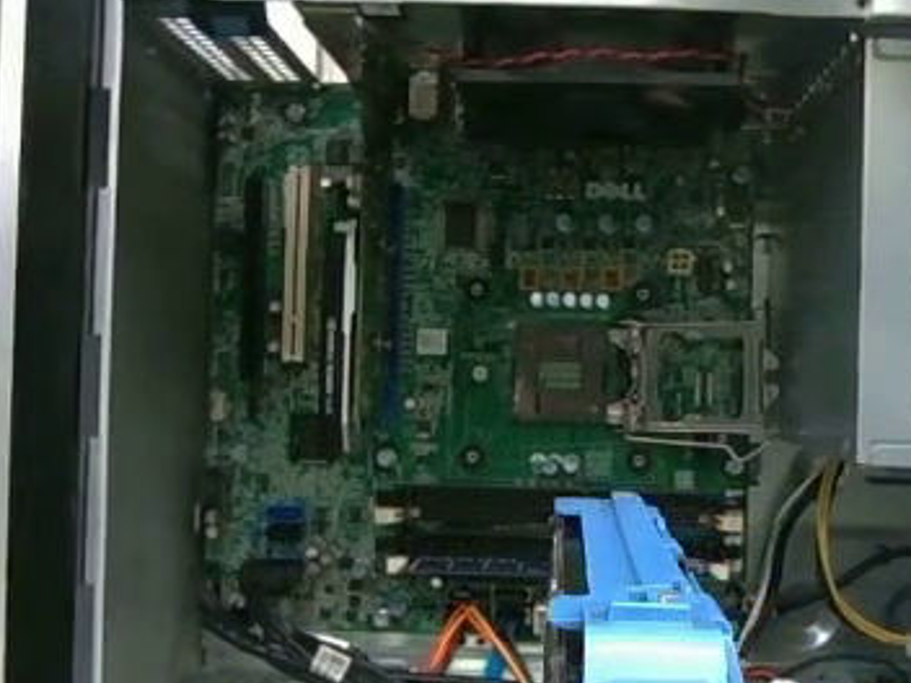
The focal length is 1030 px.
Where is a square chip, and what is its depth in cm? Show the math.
Position in the image: (560, 358)
Opposite edges: (560, 324), (560, 420)
Apparent size = 420 - 324 = 96 px
Actual size: about 4.3 cm
Depth = focal length * actual size / apparent size = 1030 * 4.3 / 96 = 46.1 cm
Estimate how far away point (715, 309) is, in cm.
46.2
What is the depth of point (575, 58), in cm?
31.9
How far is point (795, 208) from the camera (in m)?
0.422
